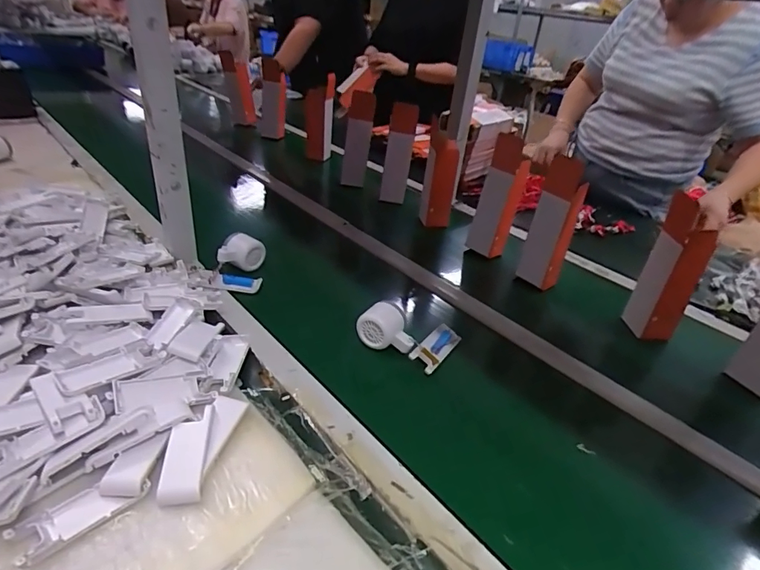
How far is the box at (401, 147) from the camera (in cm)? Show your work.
Endpoints: (406, 103), (390, 203)
Physical size ≈ 24.7 cm
Size in the image = √((406 − 390)² + (203 − 103)²) = 101 px
Focal length ≈ 460 px
Distance from the camera = focal length × physical size / size in the image = 460 × 24.7 / 101 = 112.5 cm
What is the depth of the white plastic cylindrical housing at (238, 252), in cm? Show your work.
Endpoints: (219, 248), (264, 260)
Physical size ≈ 8.3 cm
Size in the image = √((264 − 219)² + (260 − 248)²) = 47 px
Distance from the camera = focal length × physical size / size in the image = 460 × 8.3 / 47 = 81.2 cm
